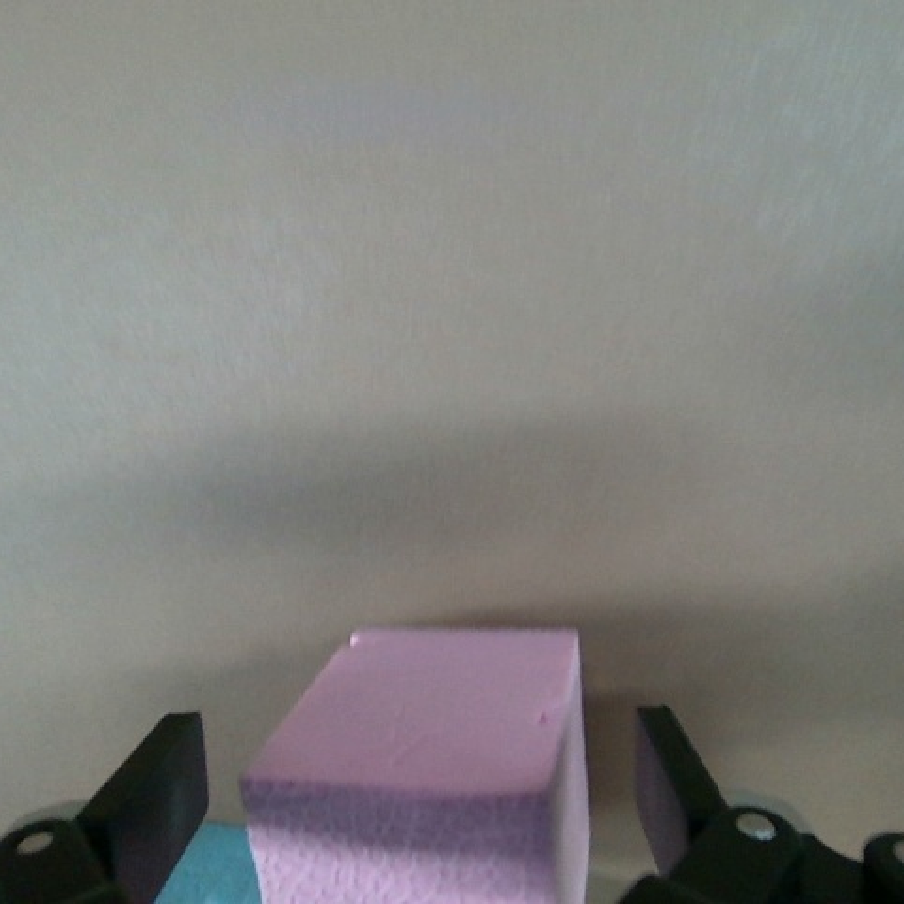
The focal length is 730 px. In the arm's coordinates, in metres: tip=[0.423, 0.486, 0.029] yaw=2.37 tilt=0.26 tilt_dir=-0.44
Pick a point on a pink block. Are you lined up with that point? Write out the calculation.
Pink block: at (430, 754)
Spot straight below the gripper: (421, 720)
Gap right in the picture ≈ 0.009 m
Gap up in the picture ≈ 0.007 m (measured parallel to the ground, though from here the point appears below the landing spot)
Picture right, in the arm's axes = (cos(yaw), sin(yaw)) = (cos(2.37), sin(2.37)) = (-0.717, 0.697)
Picture up, in the arm's axes = (-sin(yaw), cos(yaw)) = (-0.697, -0.717)
Move = gap right × picture right + gap up × picture up = 0.009 × (-0.717, 0.697) + 0.007 × (-0.697, -0.717) = (-0.011, 0.001) m
Target = tip + move = (0.423, 0.486) + (-0.011, 0.001) = (0.412, 0.487) m
Distance to move = √((-0.011)² + 0.001²) = 0.011 m
Lined up (within 0.02 m)? 0.011 < 0.02, so yes
